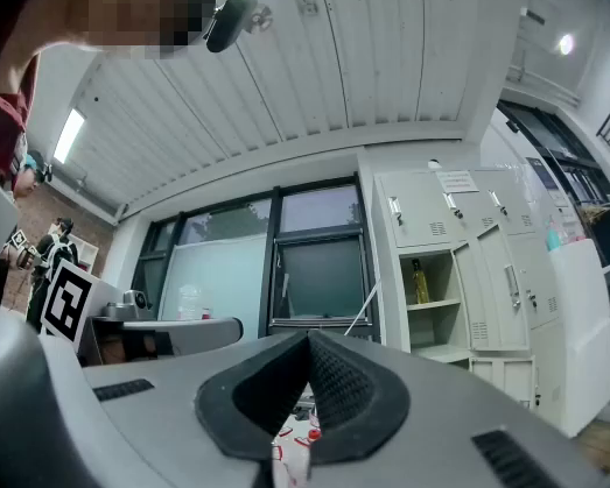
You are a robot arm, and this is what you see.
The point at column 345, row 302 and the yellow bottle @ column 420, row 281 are 0.9 m apart.
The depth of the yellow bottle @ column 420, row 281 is 0.7 m.
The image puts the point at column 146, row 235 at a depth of 2.6 m.
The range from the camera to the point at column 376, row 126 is 1.5 m.
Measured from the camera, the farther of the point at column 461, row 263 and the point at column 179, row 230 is the point at column 179, row 230.
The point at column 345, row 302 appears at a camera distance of 1.4 m.
